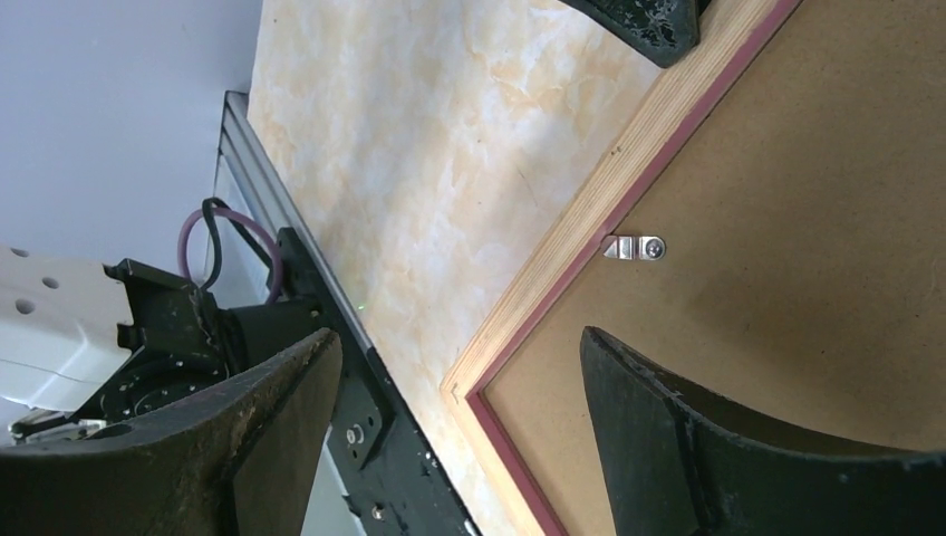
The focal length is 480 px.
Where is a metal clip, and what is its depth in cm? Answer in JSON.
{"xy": [628, 248], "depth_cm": 16.1}
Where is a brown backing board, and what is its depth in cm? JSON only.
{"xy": [787, 307], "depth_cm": 12.7}
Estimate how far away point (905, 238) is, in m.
0.108
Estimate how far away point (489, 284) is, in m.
0.229
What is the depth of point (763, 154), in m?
0.128
